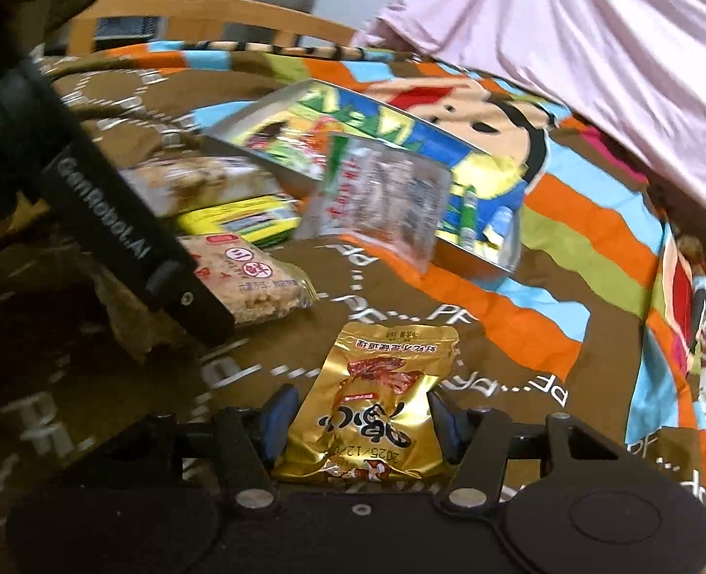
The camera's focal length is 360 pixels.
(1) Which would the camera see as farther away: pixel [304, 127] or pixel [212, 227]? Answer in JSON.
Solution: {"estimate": "pixel [304, 127]"}
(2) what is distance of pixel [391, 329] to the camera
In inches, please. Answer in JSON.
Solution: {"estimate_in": 6.6}
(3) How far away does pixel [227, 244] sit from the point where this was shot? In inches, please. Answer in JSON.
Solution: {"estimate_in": 7.6}
